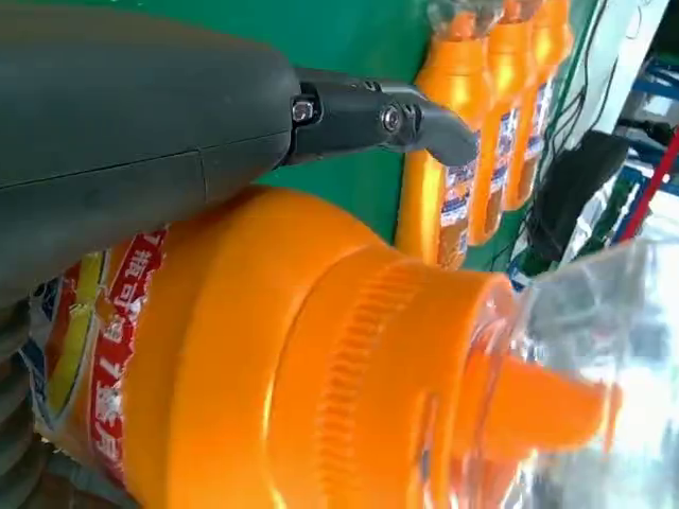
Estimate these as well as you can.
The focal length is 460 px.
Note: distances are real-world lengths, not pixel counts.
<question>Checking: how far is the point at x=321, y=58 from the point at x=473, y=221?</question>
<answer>29.0 cm</answer>
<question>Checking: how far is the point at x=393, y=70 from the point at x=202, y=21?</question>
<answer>20.0 cm</answer>
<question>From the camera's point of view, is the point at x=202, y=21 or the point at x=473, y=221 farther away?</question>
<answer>The point at x=473, y=221</answer>
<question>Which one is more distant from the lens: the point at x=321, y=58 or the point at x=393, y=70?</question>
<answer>The point at x=393, y=70</answer>
